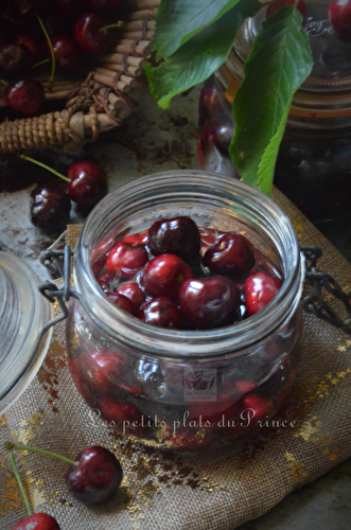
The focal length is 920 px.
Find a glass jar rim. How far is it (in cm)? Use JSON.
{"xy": [177, 337], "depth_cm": 34.3}
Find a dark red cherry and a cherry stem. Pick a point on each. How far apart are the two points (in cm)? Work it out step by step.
Dark red cherry: pixel (208, 302), depth ~ 36.5 cm
Cherry stem: pixel (51, 52), depth ~ 55.0 cm
Gap in the image plane ~ 16.8 cm
Depth gap = 55.0 - 36.5 = 18.5 cm
Distance = sqrt(gap in the image plane**2 + depth gap**2) = sqrt(16.8**2 + 18.5**2) = 25.0 cm
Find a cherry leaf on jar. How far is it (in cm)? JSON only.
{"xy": [267, 95], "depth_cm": 40.4}
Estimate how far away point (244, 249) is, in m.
0.397
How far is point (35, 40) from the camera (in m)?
0.558
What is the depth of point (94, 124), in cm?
52.2
